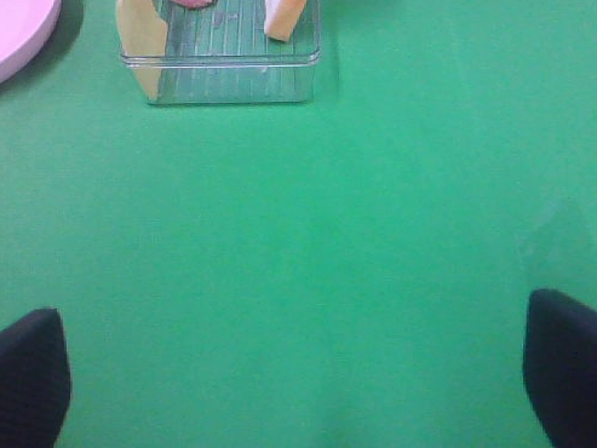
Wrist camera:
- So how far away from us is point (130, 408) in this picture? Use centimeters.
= 32.5
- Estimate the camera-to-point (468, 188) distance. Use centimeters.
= 39.4
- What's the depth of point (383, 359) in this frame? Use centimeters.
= 33.8
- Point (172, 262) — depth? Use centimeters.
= 36.7
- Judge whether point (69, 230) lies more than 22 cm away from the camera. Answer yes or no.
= yes
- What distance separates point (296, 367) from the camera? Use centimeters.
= 33.6
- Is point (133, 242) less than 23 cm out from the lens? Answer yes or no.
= no
